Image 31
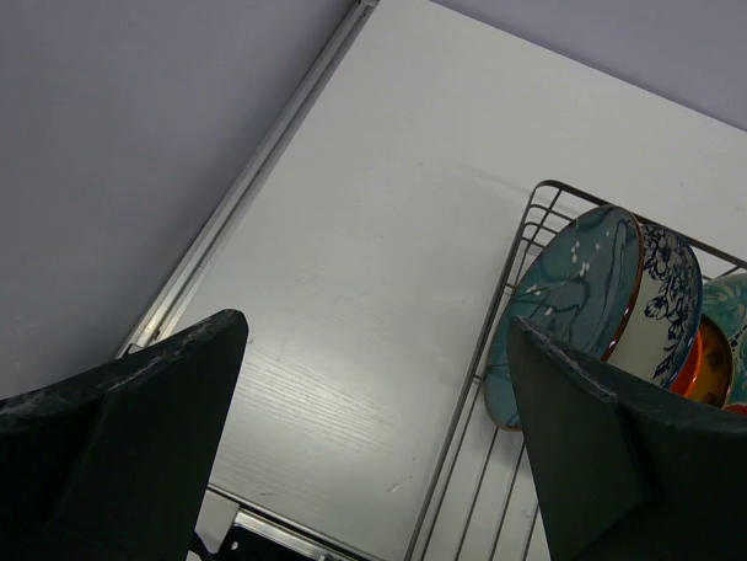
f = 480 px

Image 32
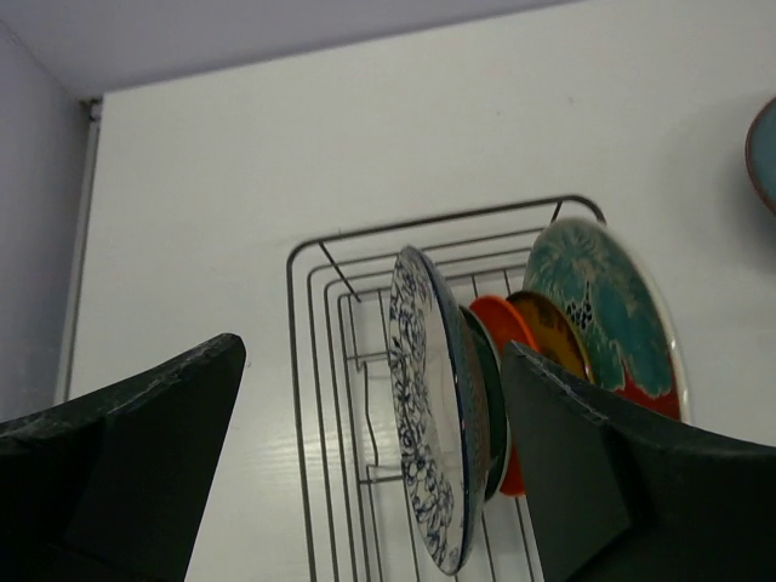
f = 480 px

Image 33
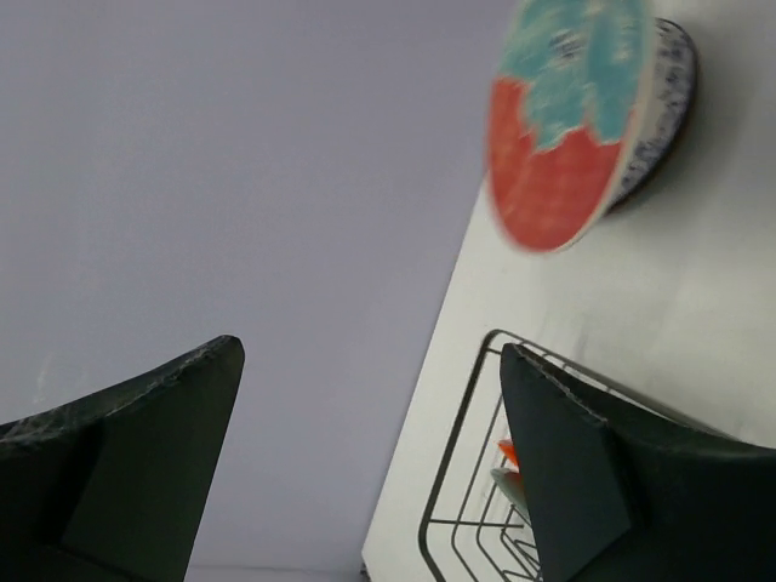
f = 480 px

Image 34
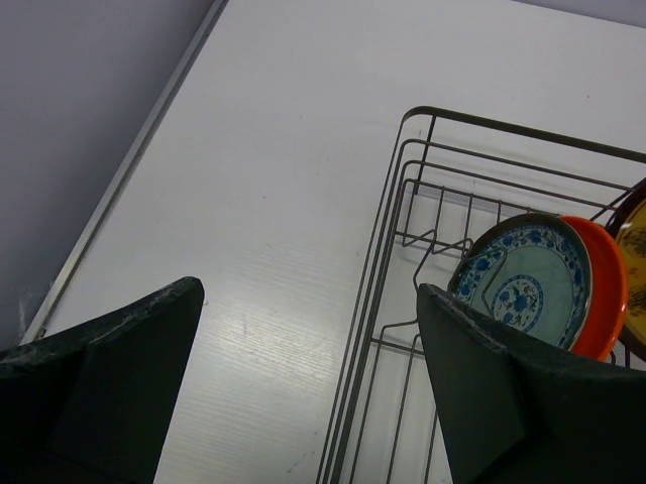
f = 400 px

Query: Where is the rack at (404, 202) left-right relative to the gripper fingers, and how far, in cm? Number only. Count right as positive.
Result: 9.2
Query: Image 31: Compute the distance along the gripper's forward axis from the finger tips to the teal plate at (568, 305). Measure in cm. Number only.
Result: 14.7
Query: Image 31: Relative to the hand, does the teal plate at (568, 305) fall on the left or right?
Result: right
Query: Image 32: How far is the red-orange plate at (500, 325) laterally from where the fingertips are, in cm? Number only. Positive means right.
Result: 8.5
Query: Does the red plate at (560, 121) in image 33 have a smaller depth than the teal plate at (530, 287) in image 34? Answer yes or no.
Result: No.
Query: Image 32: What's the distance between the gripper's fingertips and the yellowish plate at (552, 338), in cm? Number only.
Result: 21.9
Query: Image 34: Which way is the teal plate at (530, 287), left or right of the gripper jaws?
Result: right
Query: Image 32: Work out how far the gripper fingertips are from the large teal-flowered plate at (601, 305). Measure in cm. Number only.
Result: 22.3
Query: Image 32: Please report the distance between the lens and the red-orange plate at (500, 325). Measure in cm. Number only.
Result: 34.1
